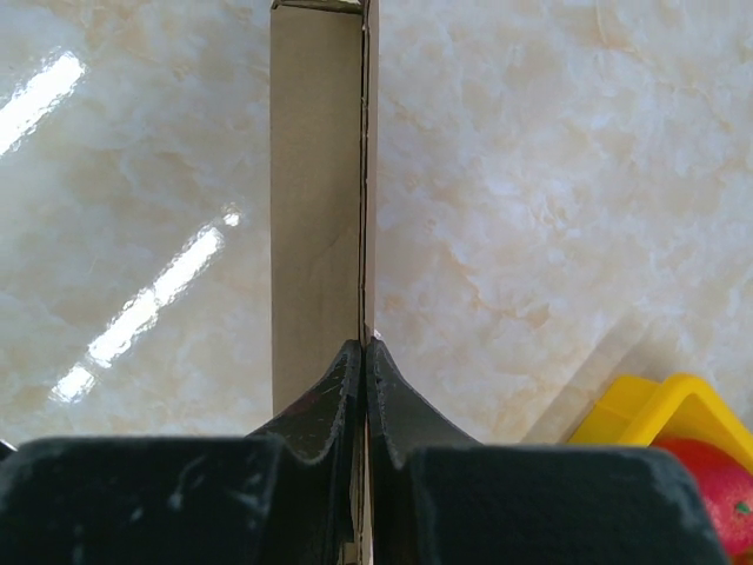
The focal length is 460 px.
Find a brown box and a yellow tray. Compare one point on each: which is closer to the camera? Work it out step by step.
Brown box: pixel (325, 44), depth ≈ 14.5 cm
Yellow tray: pixel (639, 411), depth ≈ 30.6 cm
Compare the depths: 14.5 < 30.6
Closer: brown box
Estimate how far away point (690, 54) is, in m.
0.346
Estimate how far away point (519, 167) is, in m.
0.318
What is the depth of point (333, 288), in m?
0.155
